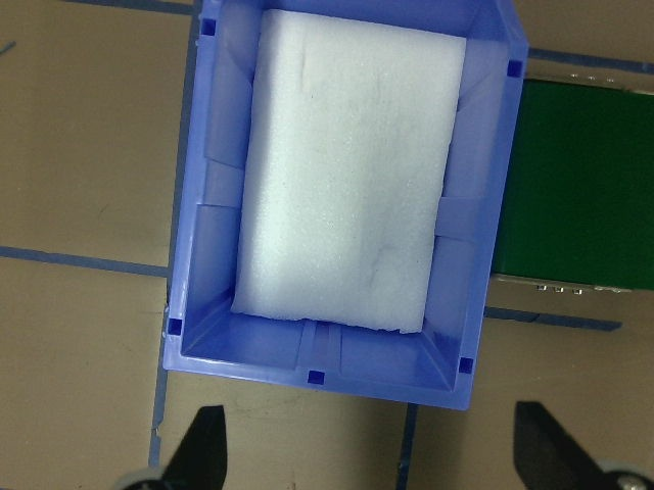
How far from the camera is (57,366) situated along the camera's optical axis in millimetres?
449

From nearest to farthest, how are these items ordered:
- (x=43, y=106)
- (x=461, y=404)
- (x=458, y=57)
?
1. (x=461, y=404)
2. (x=458, y=57)
3. (x=43, y=106)

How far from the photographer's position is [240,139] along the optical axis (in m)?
0.381

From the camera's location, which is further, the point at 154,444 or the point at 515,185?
the point at 154,444

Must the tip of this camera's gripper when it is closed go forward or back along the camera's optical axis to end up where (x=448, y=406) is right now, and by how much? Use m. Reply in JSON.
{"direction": "forward", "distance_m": 0.147}

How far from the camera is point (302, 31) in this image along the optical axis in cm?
39.5

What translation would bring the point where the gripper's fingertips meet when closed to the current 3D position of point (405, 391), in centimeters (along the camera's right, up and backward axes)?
(3.7, -3.7, -14.8)

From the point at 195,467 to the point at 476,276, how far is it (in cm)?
23.1

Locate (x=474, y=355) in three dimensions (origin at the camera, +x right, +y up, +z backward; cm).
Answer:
(9.3, -7.0, -30.6)

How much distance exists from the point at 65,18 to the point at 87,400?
0.354 metres

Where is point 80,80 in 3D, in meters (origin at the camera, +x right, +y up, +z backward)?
(-0.226, 0.151, -0.429)

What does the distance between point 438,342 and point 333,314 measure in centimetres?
9.6

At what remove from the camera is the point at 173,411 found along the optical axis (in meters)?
0.452

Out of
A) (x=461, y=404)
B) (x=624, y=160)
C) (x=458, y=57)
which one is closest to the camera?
(x=461, y=404)

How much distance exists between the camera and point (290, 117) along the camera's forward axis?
39.9cm

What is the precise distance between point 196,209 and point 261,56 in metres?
0.168

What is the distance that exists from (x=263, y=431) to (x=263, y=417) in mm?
14

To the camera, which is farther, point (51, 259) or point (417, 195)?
point (51, 259)

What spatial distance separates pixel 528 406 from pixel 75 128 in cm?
44.1

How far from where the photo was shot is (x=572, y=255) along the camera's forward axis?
1.200 feet

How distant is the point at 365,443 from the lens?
0.454 meters

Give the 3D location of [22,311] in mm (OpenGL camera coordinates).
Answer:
(-289, -61, -445)

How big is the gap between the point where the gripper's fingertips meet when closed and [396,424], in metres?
0.317

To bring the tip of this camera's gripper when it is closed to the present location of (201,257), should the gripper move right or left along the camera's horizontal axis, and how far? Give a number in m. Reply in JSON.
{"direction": "left", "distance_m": 0.100}

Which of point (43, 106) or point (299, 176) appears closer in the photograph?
point (299, 176)

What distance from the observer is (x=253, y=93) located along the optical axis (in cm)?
39.8

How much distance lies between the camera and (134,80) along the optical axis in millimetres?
429
